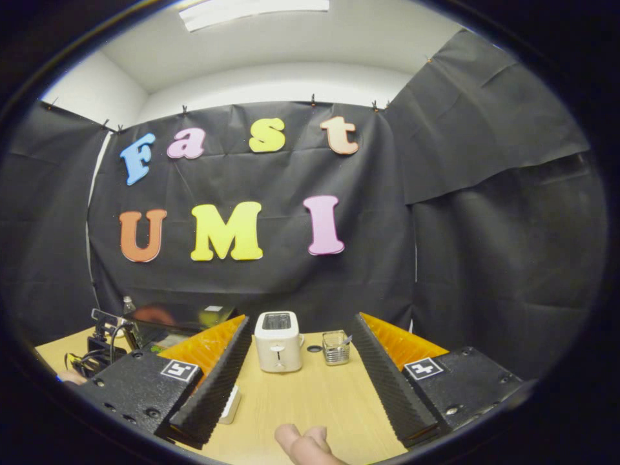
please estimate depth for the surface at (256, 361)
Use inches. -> Approximately 21 in.
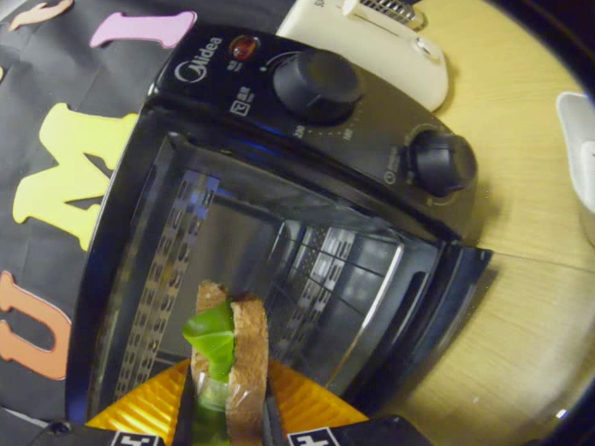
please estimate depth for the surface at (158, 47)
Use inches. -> Approximately 20 in.
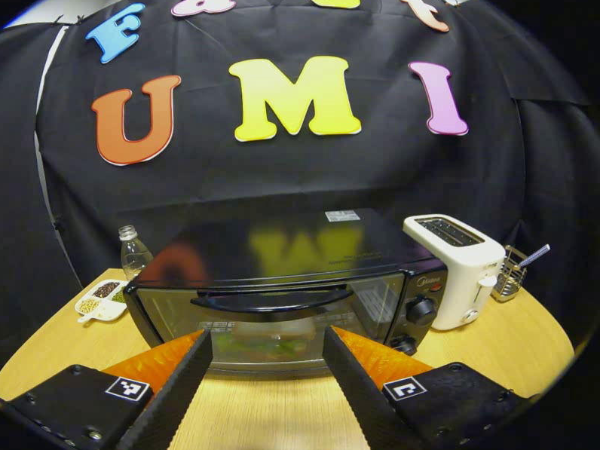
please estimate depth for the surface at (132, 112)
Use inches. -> Approximately 20 in.
